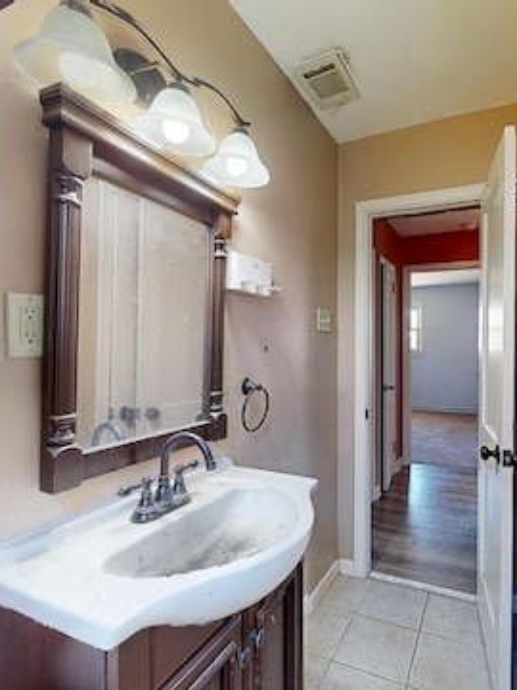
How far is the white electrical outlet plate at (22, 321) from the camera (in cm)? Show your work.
Edges: (24, 292), (24, 358)
Physical size ≈ 13.3 cm
Size in the image = 358 − 292 = 66 px
Focal length ≈ 410 px
Depth = focal length × physical size / size in the image = 410 × 13.3 / 66 = 82.6 cm
